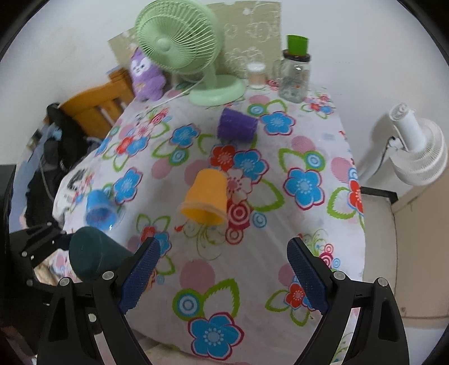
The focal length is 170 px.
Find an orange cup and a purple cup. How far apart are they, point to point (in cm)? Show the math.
Orange cup: at (205, 196), depth: about 23.3 cm
Purple cup: at (237, 126), depth: about 31.0 cm
Gap across the image: about 14.0 cm
Depth gap = 31.0 - 23.3 = 7.7 cm
Straight-line distance = sqrt(gap across the image^2 + depth gap^2) = sqrt(14.0^2 + 7.7^2) = 16.0 cm
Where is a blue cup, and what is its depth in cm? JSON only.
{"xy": [98, 209], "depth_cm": 28.9}
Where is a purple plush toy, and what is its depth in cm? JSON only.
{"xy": [146, 76], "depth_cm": 43.0}
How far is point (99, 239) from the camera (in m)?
0.13
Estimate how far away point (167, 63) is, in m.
0.30
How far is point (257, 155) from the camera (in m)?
0.33
